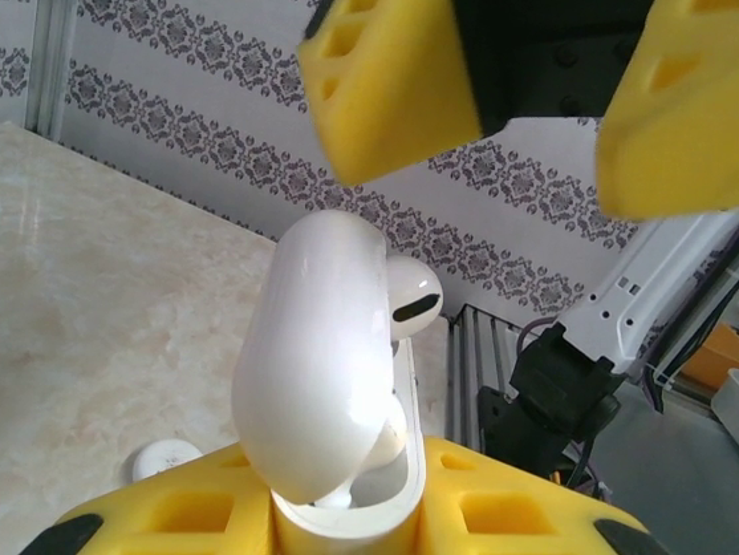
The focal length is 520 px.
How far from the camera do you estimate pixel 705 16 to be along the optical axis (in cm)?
7.2

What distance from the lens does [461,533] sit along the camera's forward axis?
0.06 m

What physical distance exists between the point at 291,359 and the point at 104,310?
0.48 metres

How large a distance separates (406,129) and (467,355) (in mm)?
596

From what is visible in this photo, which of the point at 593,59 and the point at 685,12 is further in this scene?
the point at 593,59

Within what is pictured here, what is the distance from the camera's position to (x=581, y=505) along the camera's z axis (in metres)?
0.07

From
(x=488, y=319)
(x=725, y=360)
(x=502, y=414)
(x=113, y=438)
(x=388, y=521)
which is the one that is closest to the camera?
(x=388, y=521)

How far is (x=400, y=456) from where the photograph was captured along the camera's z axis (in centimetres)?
7.0

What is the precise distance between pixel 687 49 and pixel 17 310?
0.51 metres

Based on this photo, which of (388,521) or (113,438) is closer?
(388,521)

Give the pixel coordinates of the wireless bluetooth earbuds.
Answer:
(413, 300)

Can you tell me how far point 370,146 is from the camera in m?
0.12

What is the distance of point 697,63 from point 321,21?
0.279ft

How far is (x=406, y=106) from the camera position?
0.12 meters

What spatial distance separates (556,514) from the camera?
2.59 inches

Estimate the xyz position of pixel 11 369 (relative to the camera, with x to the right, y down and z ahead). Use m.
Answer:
(-0.274, 0.071, 0.383)

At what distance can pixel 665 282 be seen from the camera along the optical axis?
42.7 centimetres

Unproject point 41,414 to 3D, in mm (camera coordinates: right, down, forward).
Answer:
(-236, 99, 363)

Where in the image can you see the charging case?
(325, 388)
